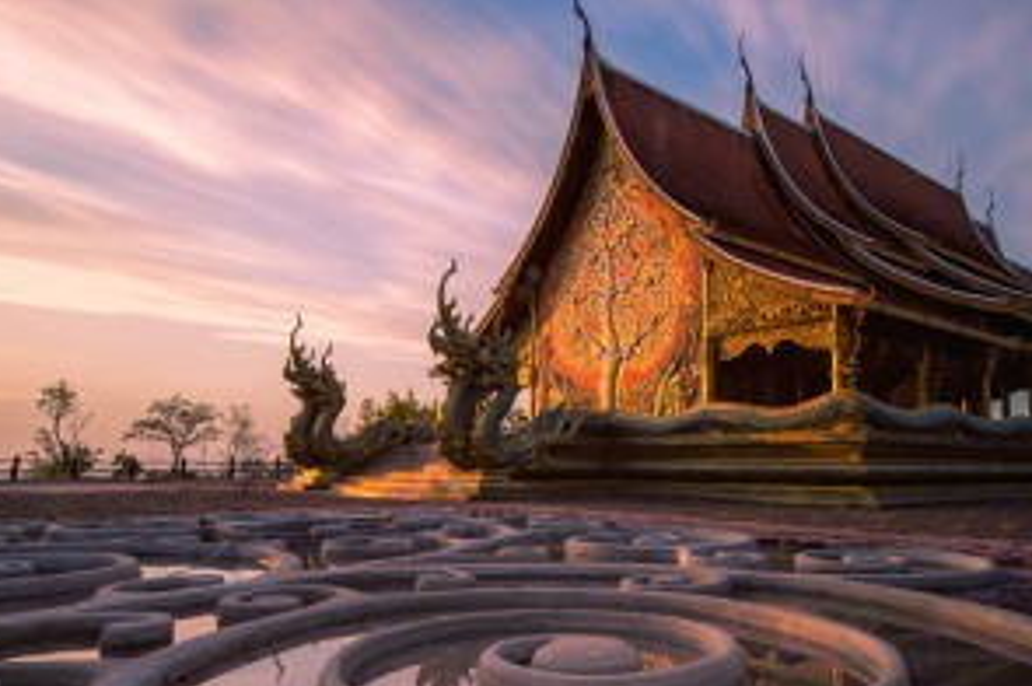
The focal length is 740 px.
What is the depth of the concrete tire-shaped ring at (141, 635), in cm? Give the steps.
Endpoints: (98, 646), (175, 623)
True size ≈ 22.3 cm
Size in pixels = √((175 - 98)² + (646 - 623)²) = 80 px
Distance = focal length · true size / size in pixels = 740 · 22.3 / 80 = 206.3 cm
